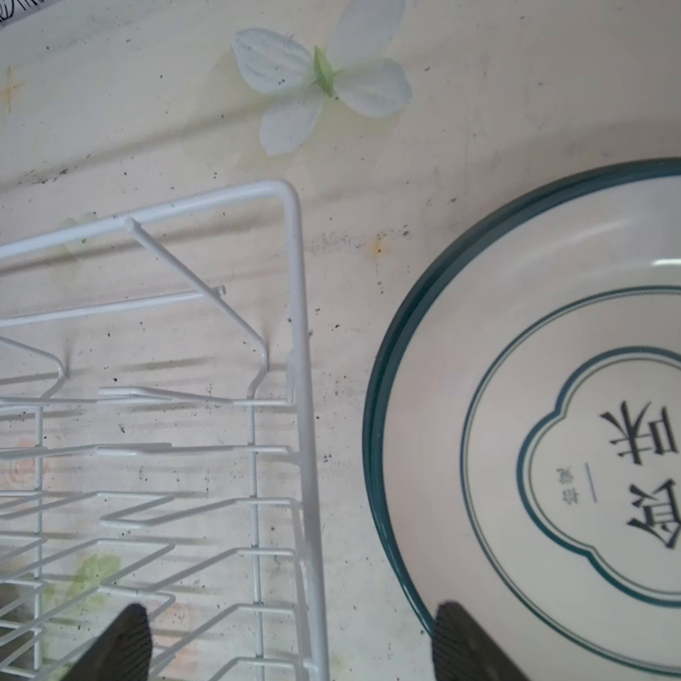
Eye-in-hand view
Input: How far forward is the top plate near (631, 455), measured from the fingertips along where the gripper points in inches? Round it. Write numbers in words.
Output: three inches
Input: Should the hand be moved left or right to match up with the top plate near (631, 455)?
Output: right
